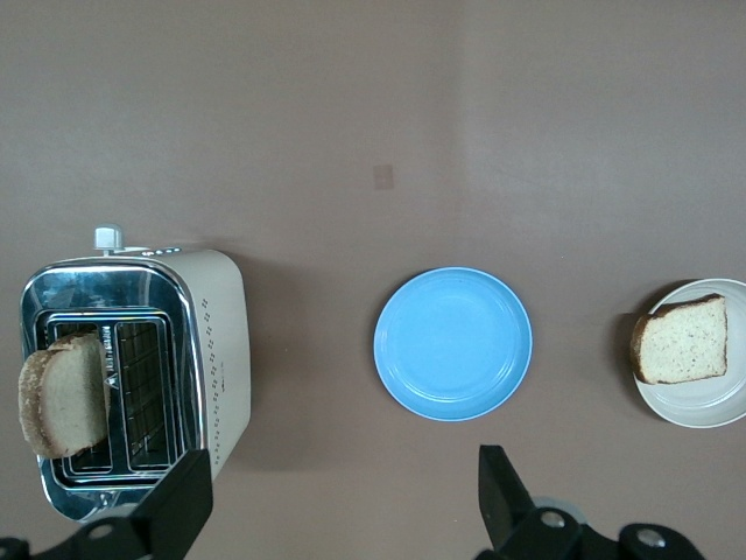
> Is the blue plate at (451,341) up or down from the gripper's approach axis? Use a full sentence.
In the tool frame, the vertical direction toward the blue plate at (451,341) is down.
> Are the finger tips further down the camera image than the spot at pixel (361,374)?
Yes.
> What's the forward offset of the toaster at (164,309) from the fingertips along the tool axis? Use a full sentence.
The approach-axis offset between the TCP and the toaster at (164,309) is 0.225 m.
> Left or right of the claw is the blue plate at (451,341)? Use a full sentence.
For alignment with the blue plate at (451,341), the direction of travel is right.
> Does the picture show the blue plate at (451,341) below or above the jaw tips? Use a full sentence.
The blue plate at (451,341) appears above the jaw tips in the picture.
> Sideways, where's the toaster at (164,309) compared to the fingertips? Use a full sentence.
Laterally, the toaster at (164,309) lies away from the gripper tips by 0.172 m left.
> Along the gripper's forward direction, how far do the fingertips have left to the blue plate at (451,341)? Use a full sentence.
In the gripper's forward direction, the gap from the tips to the blue plate at (451,341) measures 0.412 m.
